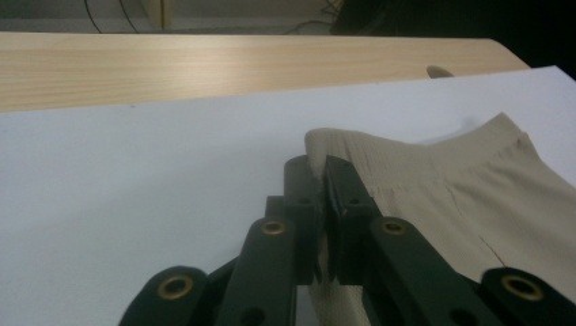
1. Estimate, in the real 3D scene, the distance from the ribbed waistband at [420, 163] to point [189, 249]. Give it in centimetres. Tell me briefly.
Somewhere around 16.3 centimeters.
2. Distance of point [61, 155] from the lens, in centimetres? Answer in a sentence.
The depth is 14.5 centimeters.
3. How far is the ribbed waistband at [420, 163] from me, looking through this camera, in centimetres? Tell me briefly.
Depth: 20.9 centimeters.
4. please estimate depth for point [535, 242]
Give it in centimetres. Answer in a sentence.
I'd say 19.8 centimeters.
